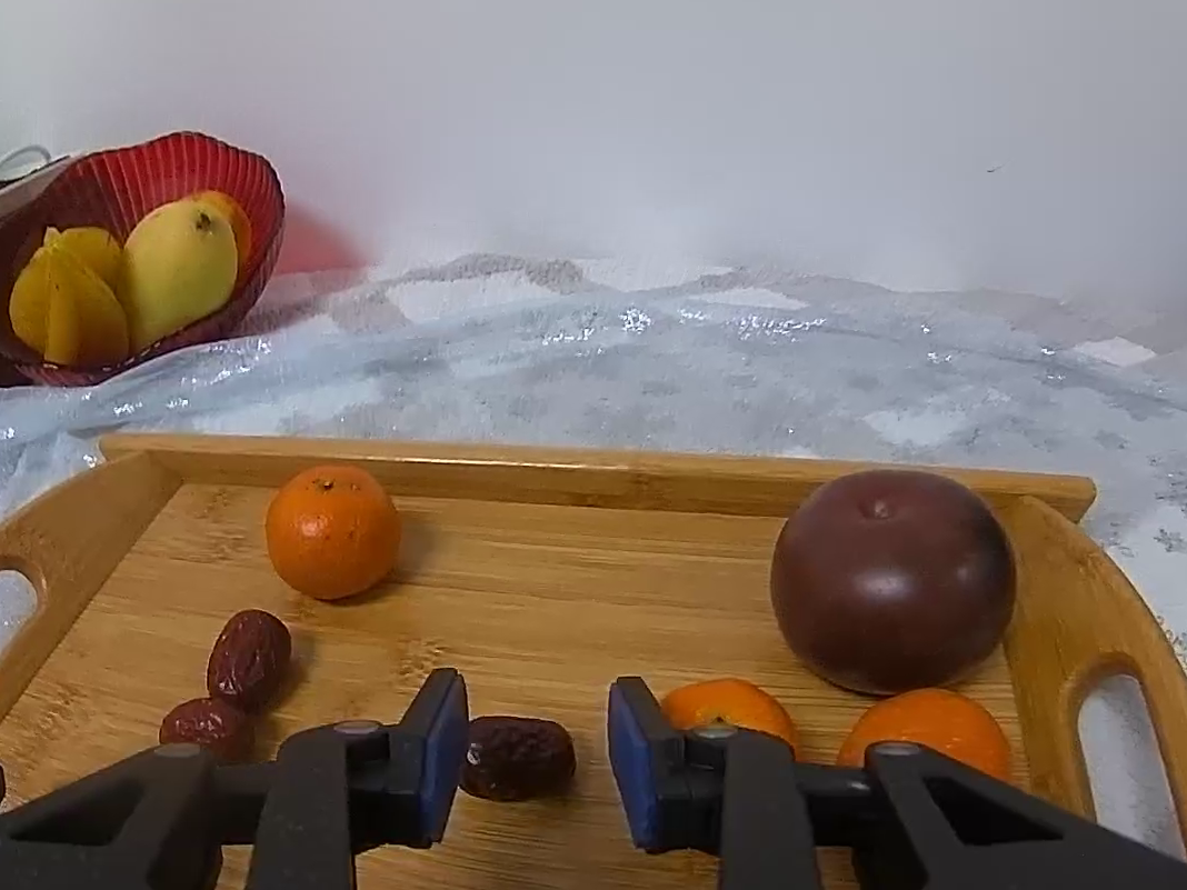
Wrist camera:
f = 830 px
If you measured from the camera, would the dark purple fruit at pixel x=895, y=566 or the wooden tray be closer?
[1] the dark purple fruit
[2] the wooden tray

1

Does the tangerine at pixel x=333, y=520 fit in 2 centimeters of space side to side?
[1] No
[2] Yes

1

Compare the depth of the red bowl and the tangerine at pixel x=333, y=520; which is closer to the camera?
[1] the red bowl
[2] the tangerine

2

